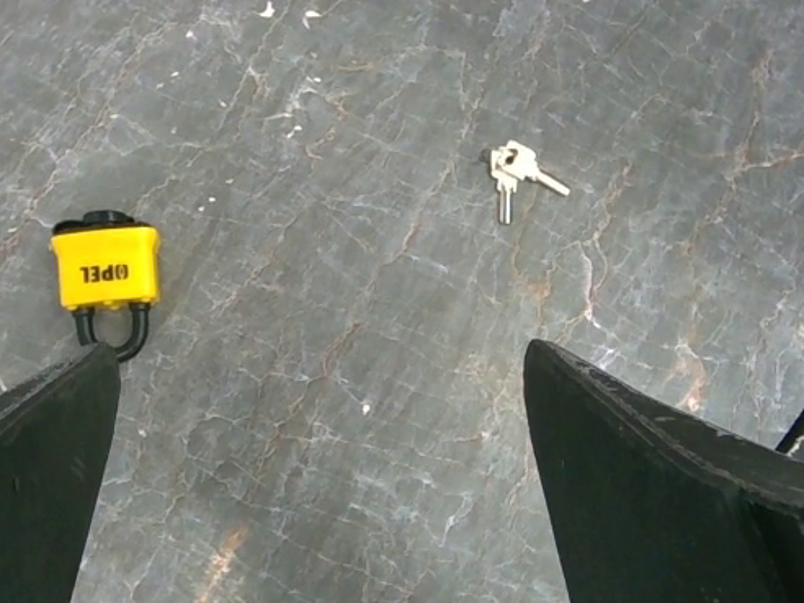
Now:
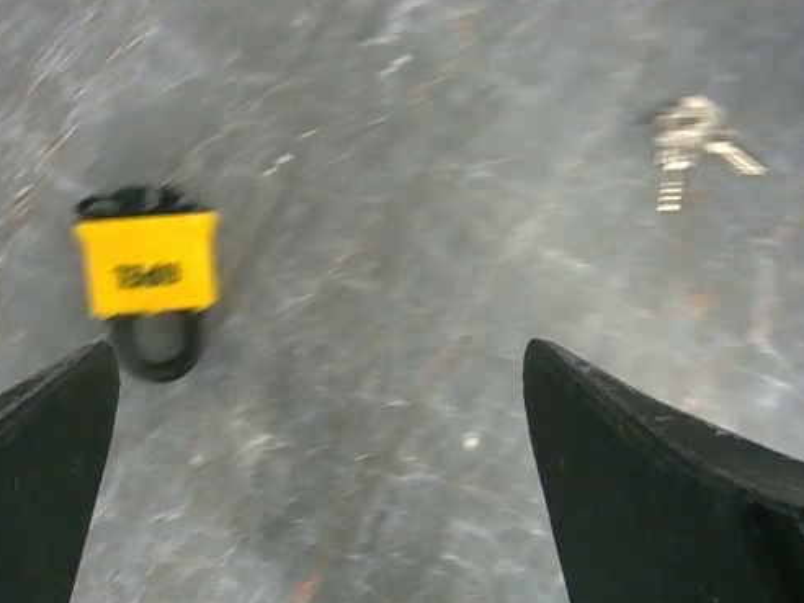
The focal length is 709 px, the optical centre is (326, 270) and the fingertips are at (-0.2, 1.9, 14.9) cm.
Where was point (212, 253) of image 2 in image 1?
[154, 258]
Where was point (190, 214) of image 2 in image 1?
[138, 227]
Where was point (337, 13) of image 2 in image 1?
[249, 99]
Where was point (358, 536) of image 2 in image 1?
[276, 491]
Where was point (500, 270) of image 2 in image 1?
[381, 273]
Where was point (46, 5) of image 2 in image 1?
[39, 101]
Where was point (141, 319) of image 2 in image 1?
[98, 310]
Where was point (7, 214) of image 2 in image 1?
[0, 247]
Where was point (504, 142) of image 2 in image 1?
[376, 181]
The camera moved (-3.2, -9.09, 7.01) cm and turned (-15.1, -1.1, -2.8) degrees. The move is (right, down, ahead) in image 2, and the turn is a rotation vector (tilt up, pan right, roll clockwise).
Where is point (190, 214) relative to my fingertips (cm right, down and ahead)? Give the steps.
In image 1: (138, 227)
Lens distortion: small
Without the rotation = (138, 227) rotated by (15.1, 1.1, 2.8) degrees = (150, 23)
Disparity in y = 23 − 214 = -191 px
Pixels from centre = 23 − 270 = -247 px
Depth = (focal length × move down − pixels from centre × move ahead) / disparity = (709 × (-9.09) − (-247) × 7.01) / (-191) = (-6444.81 − (-1731.47)) / (-191) = -4713.34 / (-191) = 24.7 cm
Right of the camera = (x − centre x) × depth / focal length = (190 − 326) × 24.7 / 709 = -4.7 cm
Down from the camera = (y − centre y) × depth / focal length = (214 − 270) × 24.7 / 709 = -2.0 cm
Offset = (right, down, depth) − fingertips = (-4.7, -2.0, 24.7) − (-0.2, 1.9, 14.9) = (-4.5, -3.9, 9.8) cm
Would the fingertips close on that exact spot? no
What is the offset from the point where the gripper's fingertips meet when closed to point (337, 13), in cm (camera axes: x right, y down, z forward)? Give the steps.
In image 1: (249, 99)
Lens distortion: small
Without the rotation = (249, 99) rotated by (15.1, 1.1, 2.8) degrees = (269, -121)
Disparity in y = -121 − 13 = -134 px
Pixels from centre = -121 − 270 = -391 px
Depth = (focal length × move down − pixels from centre × move ahead) / disparity = (709 × (-9.09) − (-391) × 7.01) / (-134) = (-6444.81 − (-2740.91)) / (-134) = -3703.9 / (-134) = 27.6 cm
Right of the camera = (x − centre x) × depth / focal length = (337 − 326) × 27.6 / 709 = 0.4 cm
Down from the camera = (y − centre y) × depth / focal length = (13 − 270) × 27.6 / 709 = -10.0 cm
Offset = (right, down, depth) − fingertips = (0.4, -10.0, 27.6) − (-0.2, 1.9, 14.9) = (0.6, -11.9, 12.7) cm
Would the fingertips close on that exact spot? no
